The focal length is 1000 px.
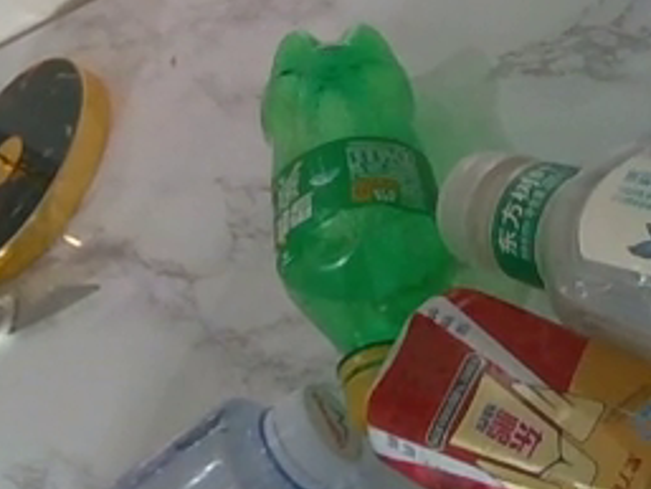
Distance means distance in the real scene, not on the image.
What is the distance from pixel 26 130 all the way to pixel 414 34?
28.2cm

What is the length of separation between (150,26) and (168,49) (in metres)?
0.037

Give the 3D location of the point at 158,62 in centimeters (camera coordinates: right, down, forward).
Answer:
(-9.9, -10.8, 57.8)

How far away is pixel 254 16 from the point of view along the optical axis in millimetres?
530

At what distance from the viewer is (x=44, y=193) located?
55.8cm

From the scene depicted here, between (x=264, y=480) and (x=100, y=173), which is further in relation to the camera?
(x=100, y=173)

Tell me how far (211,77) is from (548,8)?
8.00 inches

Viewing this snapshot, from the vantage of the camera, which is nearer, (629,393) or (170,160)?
(629,393)

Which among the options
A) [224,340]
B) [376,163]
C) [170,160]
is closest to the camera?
[376,163]

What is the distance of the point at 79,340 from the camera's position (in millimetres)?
509

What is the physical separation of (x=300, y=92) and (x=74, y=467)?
0.700 ft

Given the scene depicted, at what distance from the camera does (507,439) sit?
261 millimetres

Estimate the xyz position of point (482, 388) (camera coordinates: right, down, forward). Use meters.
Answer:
(0.041, 0.038, 0.272)

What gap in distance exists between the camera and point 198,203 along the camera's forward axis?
49.1cm

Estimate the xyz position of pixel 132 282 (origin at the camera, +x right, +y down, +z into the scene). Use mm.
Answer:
(-98, 19, 500)

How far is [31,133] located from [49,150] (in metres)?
0.037

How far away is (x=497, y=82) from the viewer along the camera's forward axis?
0.396m

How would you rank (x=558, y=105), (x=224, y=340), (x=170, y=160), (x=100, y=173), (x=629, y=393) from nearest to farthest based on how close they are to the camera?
(x=629, y=393) → (x=558, y=105) → (x=224, y=340) → (x=170, y=160) → (x=100, y=173)

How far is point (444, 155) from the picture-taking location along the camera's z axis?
39.8cm

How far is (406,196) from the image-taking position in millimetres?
345

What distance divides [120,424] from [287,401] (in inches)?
5.80

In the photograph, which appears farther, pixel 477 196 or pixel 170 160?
pixel 170 160

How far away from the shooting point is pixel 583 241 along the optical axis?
27.1 centimetres
